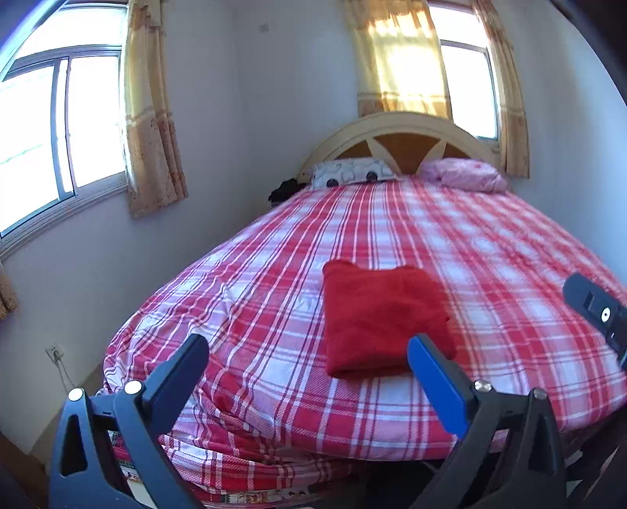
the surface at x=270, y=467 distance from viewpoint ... 22.5 cm.
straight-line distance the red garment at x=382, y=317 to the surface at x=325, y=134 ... 191.6 cm.
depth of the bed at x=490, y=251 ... 54.5 cm.
